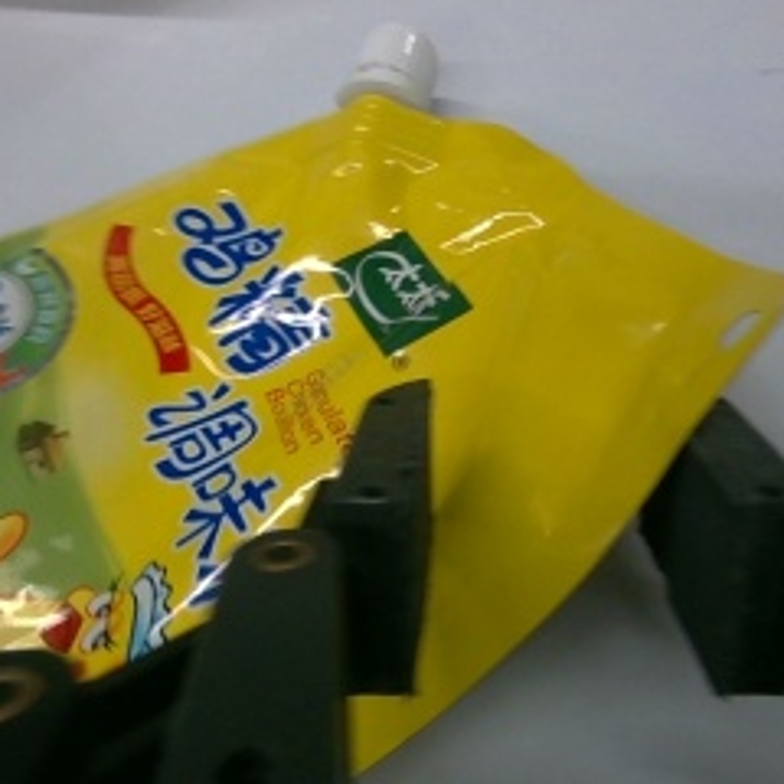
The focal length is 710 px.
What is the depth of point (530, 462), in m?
0.095
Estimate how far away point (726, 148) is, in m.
0.158
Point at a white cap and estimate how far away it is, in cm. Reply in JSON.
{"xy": [396, 73], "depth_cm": 15.8}
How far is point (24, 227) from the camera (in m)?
0.180
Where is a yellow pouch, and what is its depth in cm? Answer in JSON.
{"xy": [80, 400], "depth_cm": 13.0}
